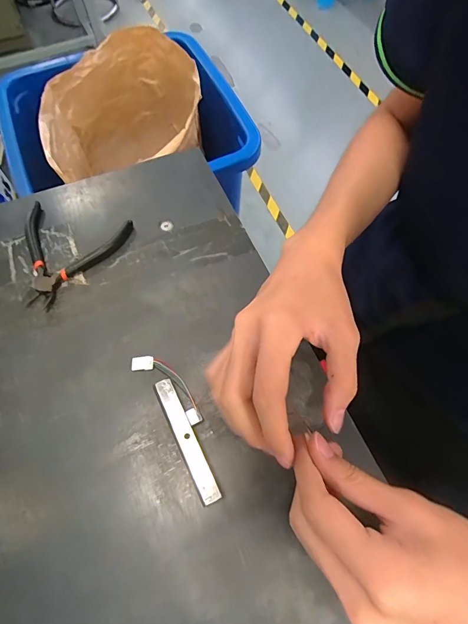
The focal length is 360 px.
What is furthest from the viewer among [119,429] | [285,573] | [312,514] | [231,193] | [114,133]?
[114,133]

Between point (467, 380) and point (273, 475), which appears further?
point (467, 380)

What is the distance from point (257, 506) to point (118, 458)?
0.367 feet

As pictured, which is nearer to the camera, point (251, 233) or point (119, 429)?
point (119, 429)

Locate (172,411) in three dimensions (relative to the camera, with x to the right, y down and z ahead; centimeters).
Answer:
(-4.8, 7.8, 28.1)

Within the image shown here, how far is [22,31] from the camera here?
1.894 m

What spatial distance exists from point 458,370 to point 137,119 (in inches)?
36.08

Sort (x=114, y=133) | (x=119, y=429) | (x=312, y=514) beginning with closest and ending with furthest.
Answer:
(x=312, y=514) < (x=119, y=429) < (x=114, y=133)

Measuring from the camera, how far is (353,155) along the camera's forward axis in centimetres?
36.8

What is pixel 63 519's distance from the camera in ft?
0.854

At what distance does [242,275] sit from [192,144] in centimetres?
46.5

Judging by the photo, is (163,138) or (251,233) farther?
(251,233)

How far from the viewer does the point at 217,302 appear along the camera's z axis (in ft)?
1.091

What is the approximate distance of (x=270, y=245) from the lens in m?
1.421

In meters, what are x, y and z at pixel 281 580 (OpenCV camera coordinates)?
(0.033, 0.184, 0.246)

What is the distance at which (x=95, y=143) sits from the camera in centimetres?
87.3

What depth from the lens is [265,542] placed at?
25.5cm

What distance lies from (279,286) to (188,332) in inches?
4.22

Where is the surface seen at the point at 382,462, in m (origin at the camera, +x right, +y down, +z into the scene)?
(0.153, 0.154, 0.368)

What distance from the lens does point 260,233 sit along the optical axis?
1431 mm

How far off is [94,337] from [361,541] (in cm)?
25.1

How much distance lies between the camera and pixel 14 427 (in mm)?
285

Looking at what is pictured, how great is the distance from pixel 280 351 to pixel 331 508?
3.43 inches
